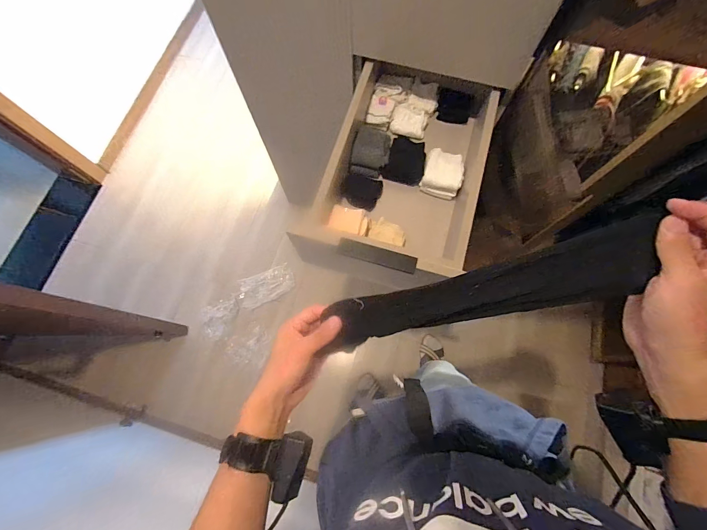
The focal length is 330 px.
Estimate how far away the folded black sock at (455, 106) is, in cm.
84.4
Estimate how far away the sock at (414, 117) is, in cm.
84.6
